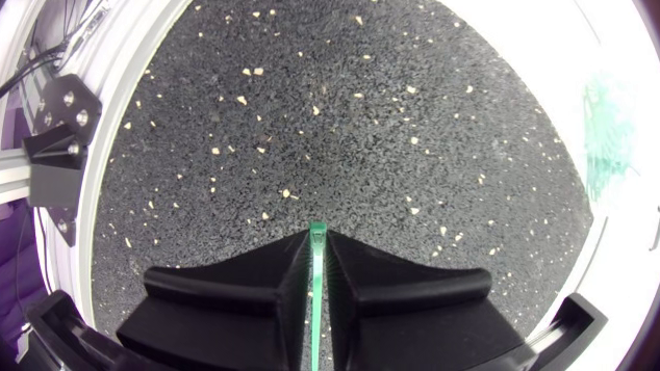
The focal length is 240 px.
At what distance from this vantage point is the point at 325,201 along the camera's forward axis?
0.517ft

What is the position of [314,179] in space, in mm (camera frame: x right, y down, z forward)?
(-10, -4, 155)

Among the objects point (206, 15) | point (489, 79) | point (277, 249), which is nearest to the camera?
point (277, 249)

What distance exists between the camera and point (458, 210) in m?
0.166

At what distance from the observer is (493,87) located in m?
0.153

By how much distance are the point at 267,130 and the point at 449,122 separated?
130 mm

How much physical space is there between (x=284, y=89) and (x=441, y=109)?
4.43 inches

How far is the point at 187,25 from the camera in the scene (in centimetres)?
13.0

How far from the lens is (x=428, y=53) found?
0.146 m

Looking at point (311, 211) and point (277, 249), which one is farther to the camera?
point (311, 211)

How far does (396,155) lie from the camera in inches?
6.14

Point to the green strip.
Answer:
(316, 239)

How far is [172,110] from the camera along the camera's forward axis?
14.1cm

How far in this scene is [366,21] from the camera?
0.140 metres

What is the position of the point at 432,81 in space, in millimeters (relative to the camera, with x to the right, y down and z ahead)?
(76, -75, 150)

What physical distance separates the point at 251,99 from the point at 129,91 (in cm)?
11.4

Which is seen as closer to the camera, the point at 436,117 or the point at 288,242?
the point at 288,242
